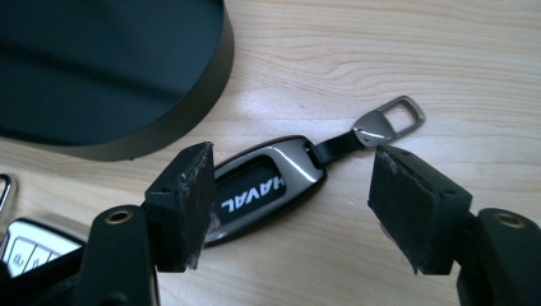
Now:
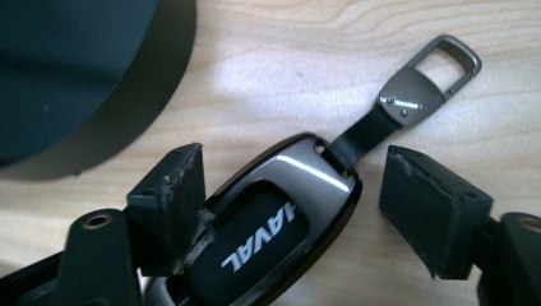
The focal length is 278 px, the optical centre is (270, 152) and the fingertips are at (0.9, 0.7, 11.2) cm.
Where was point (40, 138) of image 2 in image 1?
[107, 130]
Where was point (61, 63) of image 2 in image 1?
[132, 78]
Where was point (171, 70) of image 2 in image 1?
[212, 93]
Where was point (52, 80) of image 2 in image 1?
[123, 90]
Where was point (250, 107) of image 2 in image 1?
[265, 125]
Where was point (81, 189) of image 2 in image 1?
[133, 170]
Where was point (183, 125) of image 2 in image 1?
[215, 132]
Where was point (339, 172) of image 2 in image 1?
[314, 165]
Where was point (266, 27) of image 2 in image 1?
[281, 72]
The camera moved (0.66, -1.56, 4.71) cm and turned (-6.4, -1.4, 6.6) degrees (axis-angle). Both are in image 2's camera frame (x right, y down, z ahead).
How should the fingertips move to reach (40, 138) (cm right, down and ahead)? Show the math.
In image 1: (107, 130)
Lens distortion: small
Corrected for the turn = (107, 130) rotated by (6.4, 1.4, -6.6) degrees = (111, 118)
Shift in x = 111 - 40 = 71 px
Pixels from centre = 111 - 270 = -159 px
Depth = (focal length * move right - pixels from centre * move ahead) / shift = (278 * 0.66 - (-159) * 4.71) / 71 = (183.48 - (-748.89)) / 71 = 932.37 / 71 = 13.1 cm
Right of the camera = (x - centre x) * depth / focal length = (40 - 270) * 13.1 / 278 = -10.8 cm
Down from the camera = (y - centre y) * depth / focal length = (138 - 152) * 13.1 / 278 = -0.7 cm
Offset = (right, down, depth) - fingertips = (-10.8, -0.7, 13.1) - (0.9, 0.7, 11.2) = (-11.7, -1.4, 1.9) cm
Would closing now pinch that exact spot? no
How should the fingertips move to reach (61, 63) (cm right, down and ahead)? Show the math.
In image 1: (132, 78)
Lens distortion: small
Corrected for the turn = (132, 78) rotated by (6.4, 1.4, -6.6) degrees = (126, 61)
Shift in x = 126 - 61 = 65 px
Pixels from centre = 126 - 270 = -144 px
Depth = (focal length * move right - pixels from centre * move ahead) / shift = (278 * 0.66 - (-144) * 4.71) / 65 = (183.48 - (-678.24)) / 65 = 861.72 / 65 = 13.3 cm
Right of the camera = (x - centre x) * depth / focal length = (61 - 270) * 13.3 / 278 = -10.0 cm
Down from the camera = (y - centre y) * depth / focal length = (63 - 152) * 13.3 / 278 = -4.3 cm
Offset = (right, down, depth) - fingertips = (-10.0, -4.3, 13.3) - (0.9, 0.7, 11.2) = (-10.9, -5.0, 2.1) cm
Would closing now pinch that exact spot? no
